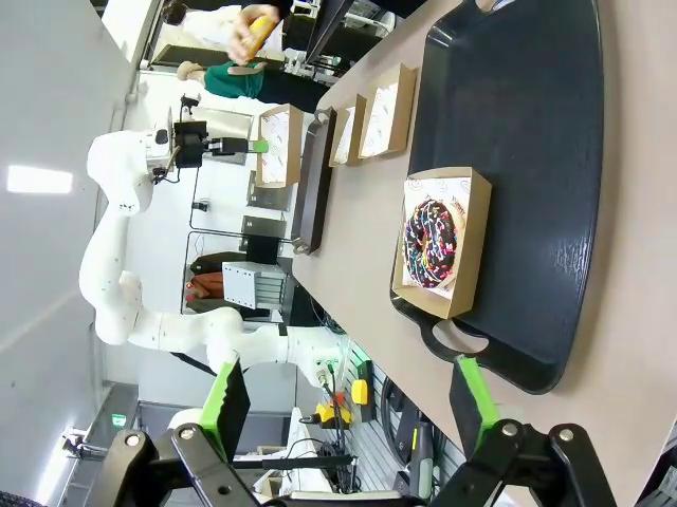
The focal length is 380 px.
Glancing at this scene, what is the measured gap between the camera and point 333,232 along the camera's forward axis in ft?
2.815

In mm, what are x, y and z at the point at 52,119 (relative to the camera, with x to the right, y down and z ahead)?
(-2395, -1187, 2398)

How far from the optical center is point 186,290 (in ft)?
14.364

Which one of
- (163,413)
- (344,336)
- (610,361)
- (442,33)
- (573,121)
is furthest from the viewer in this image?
(163,413)

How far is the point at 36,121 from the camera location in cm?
214.9

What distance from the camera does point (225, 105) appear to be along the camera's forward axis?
4.433 m

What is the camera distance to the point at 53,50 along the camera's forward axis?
2.078 m

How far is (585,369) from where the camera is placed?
23.1cm

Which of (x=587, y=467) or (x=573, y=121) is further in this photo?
(x=573, y=121)

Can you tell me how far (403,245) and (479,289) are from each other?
0.377ft

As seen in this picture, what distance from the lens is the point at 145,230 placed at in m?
4.259

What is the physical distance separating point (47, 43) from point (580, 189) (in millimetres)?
3367

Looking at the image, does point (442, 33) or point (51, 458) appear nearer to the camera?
point (442, 33)

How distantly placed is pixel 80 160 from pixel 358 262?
3.717 metres

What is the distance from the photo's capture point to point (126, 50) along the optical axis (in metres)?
3.715

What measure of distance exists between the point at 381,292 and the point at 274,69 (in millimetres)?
2837

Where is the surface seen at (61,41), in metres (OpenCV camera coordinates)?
(-2.284, -1.814, 2.166)

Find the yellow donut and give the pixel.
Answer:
(257, 22)
